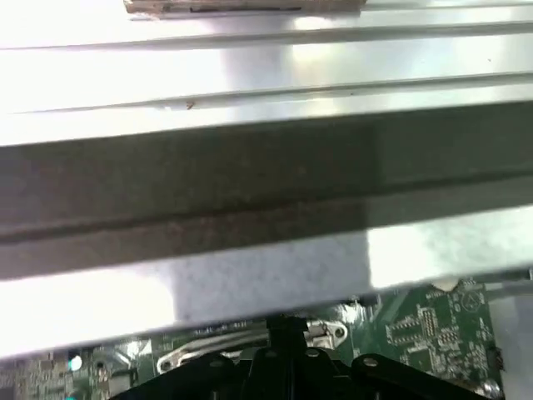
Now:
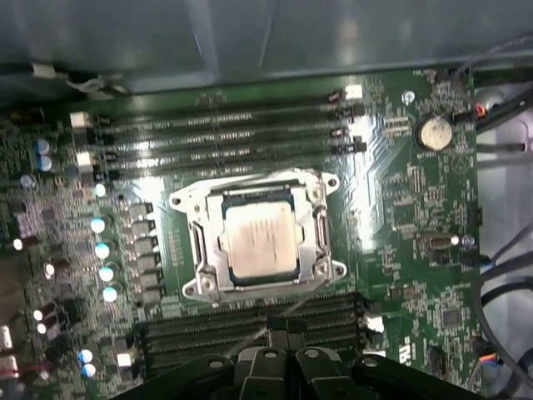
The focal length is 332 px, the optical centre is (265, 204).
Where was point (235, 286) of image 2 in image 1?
out of view
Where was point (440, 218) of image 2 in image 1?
[458, 363]
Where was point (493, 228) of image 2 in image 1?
[513, 365]
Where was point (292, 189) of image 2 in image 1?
hidden
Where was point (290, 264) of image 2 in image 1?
out of view
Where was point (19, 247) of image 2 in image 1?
out of view
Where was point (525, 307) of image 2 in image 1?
out of view
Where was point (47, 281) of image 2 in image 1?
out of view
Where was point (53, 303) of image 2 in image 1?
out of view
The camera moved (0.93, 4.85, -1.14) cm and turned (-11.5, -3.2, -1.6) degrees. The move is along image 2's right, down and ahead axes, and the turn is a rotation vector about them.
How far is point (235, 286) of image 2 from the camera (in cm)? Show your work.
Match in image 1: out of view, so can't triangulate
Depth: about 20.3 cm
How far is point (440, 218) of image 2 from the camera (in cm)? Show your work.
Match in image 1: (458, 363)
Lens distortion: small
Corrected for the turn = (458, 363) rotated by (11.5, 3.2, 1.6) degrees = (465, 296)
Shift in y = 296 - 218 = 78 px
Pixels from centre = 296 - 204 = 92 px
Depth = (focal length * move down - pixels from centre * move ahead) / shift = (332 * 4.85 - 92 * (-1.14)) / 78 = (1610.2 - (-104.88)) / 78 = 1715.08 / 78 = 22.0 cm
